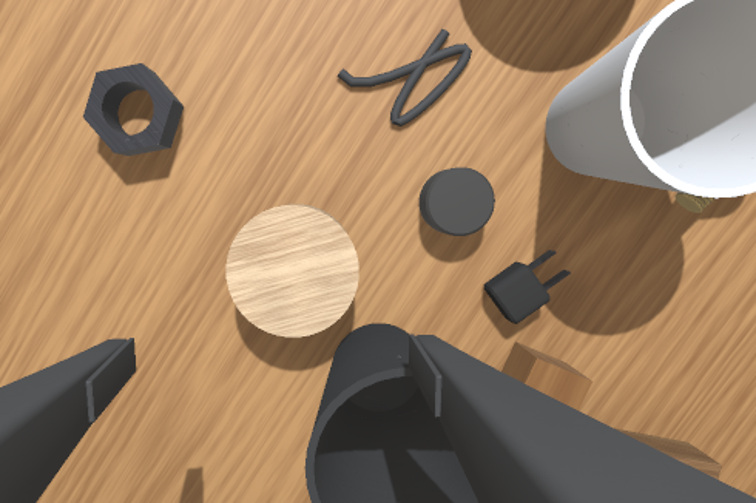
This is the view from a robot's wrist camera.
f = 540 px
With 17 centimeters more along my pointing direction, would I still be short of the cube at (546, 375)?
nope
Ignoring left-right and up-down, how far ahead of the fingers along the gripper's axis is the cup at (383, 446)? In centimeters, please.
7.4 centimeters in the pointing direction.
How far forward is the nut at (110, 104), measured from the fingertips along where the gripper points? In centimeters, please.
About 11.4 centimeters, forward only.
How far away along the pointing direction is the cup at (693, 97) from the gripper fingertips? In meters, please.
0.080 meters from the fingertips.
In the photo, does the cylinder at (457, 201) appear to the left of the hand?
nope
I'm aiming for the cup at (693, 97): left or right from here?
That's right.
